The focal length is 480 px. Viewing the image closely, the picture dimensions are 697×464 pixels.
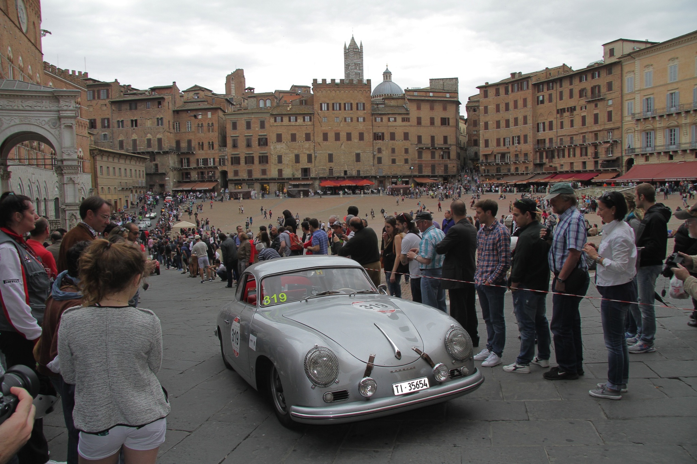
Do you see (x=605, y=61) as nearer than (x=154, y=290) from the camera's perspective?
No

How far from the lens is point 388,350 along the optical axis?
3.68 meters

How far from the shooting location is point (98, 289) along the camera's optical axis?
87.3 inches

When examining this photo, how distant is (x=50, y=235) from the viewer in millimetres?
9961

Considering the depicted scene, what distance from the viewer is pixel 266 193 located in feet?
228

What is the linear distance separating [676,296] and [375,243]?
14.5ft

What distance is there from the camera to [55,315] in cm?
302

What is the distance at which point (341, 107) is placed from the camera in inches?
2793

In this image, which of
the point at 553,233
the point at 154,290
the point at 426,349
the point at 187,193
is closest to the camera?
the point at 426,349

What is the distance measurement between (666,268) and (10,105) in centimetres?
2284

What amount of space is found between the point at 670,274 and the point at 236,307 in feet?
14.7

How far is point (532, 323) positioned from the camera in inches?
191

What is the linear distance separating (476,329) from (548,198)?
210 cm

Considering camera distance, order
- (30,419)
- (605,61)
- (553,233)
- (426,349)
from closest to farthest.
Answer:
(30,419) < (426,349) < (553,233) < (605,61)

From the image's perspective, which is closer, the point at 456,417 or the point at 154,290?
the point at 456,417

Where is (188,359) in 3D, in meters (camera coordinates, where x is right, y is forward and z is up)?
(-2.05, 6.09, -1.63)

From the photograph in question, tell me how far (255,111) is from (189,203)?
20.7 meters

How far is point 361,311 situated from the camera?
4230mm

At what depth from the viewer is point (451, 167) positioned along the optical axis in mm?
74438

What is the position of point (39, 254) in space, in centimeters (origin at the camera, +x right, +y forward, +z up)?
(-272, 419, -20)

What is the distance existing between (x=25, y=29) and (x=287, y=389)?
39.0m

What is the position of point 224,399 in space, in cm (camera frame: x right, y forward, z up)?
(-122, 468, -165)

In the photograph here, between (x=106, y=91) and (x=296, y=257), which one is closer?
(x=296, y=257)
